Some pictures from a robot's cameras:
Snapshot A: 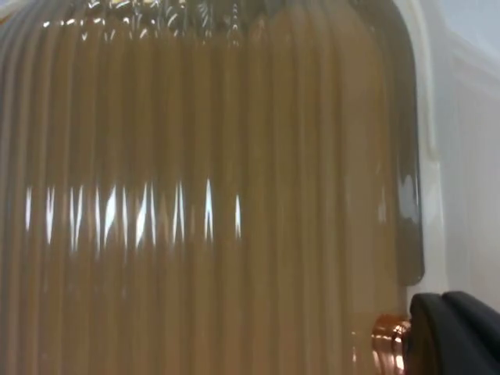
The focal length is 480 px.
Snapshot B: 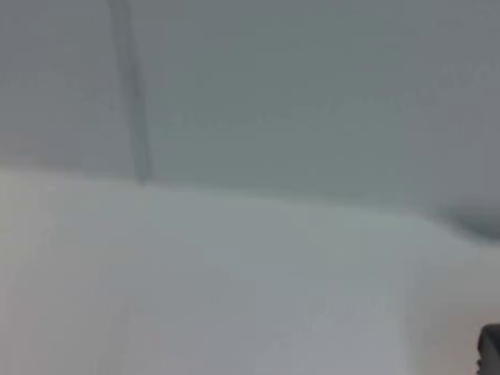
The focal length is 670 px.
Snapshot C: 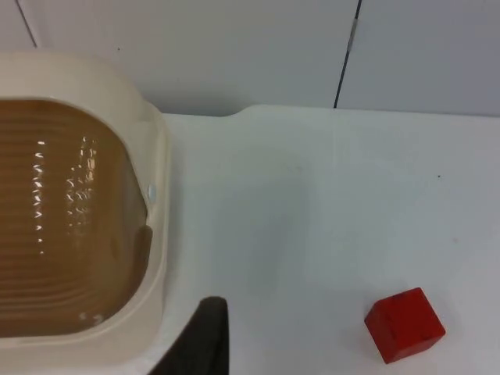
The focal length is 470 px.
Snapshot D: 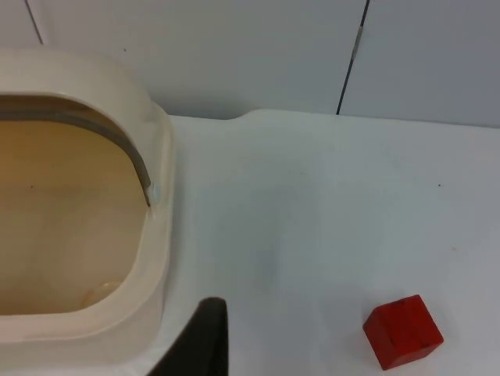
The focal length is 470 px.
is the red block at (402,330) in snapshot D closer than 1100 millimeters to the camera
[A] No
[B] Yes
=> [B]
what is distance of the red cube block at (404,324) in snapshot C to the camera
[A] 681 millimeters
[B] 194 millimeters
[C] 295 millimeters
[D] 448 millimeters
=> [D]
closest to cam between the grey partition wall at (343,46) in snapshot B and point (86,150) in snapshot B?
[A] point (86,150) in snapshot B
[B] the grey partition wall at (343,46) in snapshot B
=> [B]
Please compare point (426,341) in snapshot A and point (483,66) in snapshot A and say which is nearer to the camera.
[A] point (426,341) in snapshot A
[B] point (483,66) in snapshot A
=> [A]
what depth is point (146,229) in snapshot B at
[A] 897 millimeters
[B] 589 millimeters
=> [B]
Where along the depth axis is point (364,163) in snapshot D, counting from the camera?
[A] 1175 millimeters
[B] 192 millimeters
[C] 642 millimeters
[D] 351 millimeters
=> [C]
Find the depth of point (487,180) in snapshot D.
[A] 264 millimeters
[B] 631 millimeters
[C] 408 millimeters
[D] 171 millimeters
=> [B]
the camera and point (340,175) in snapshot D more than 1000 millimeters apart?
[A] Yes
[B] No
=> [B]
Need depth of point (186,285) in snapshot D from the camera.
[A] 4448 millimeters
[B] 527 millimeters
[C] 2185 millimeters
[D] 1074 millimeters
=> [B]
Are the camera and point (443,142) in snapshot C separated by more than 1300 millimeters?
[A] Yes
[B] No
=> [B]
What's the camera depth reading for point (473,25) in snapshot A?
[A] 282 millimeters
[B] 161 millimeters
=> [A]
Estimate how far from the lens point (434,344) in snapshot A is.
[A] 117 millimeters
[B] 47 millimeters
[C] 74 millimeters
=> [A]
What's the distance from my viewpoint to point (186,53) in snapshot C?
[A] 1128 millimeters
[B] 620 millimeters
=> [B]
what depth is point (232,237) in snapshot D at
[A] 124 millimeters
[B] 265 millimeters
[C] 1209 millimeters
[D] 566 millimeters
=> [D]
